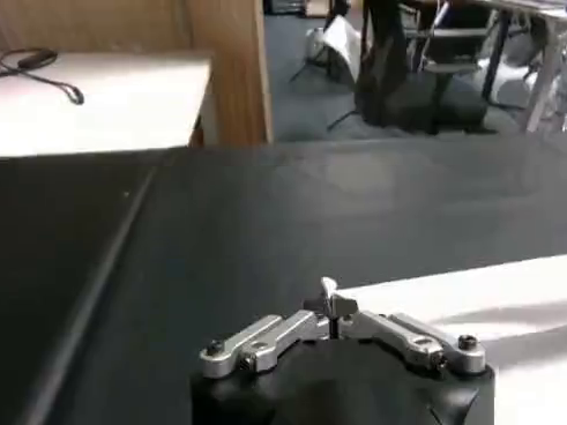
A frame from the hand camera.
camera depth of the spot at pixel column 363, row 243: 38 cm
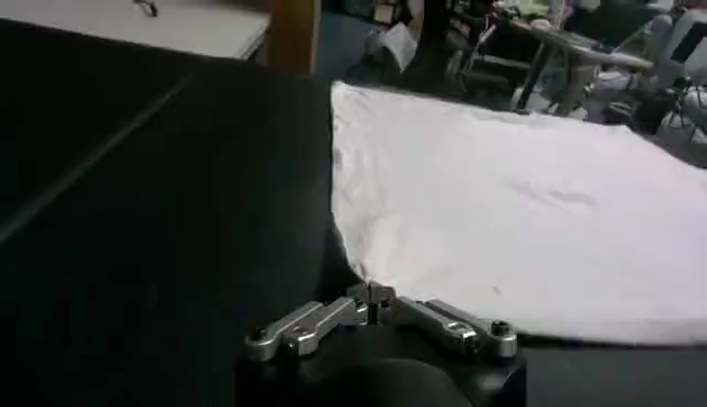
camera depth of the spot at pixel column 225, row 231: 30 cm
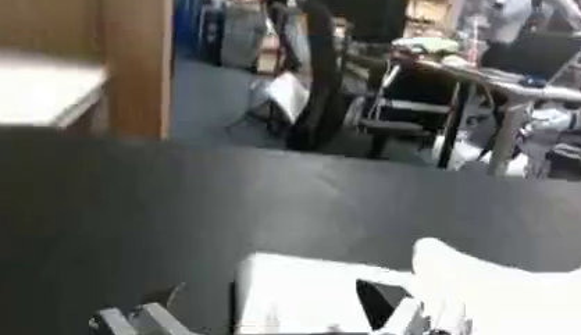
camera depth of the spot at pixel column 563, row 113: 214 cm
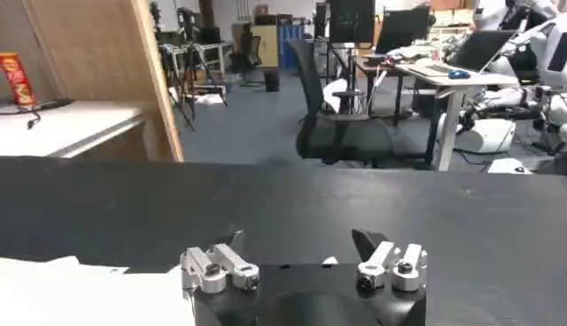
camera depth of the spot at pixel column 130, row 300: 30 cm
